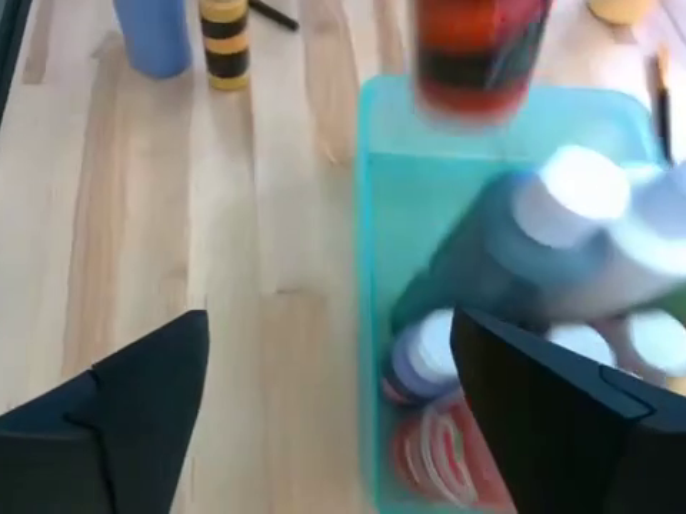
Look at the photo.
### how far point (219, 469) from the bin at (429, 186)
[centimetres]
A straight line from point (219, 469) to the bin at (429, 186) would be 23.4 cm long.

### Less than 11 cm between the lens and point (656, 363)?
no

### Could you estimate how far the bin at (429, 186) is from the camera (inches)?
Along the camera's viewing axis, the bin at (429, 186) is 13.7 in out.

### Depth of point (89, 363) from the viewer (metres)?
Seen from the camera, point (89, 363) lies at a depth of 0.261 m.

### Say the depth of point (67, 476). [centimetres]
The depth of point (67, 476) is 4.8 cm.

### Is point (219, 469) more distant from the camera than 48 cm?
no

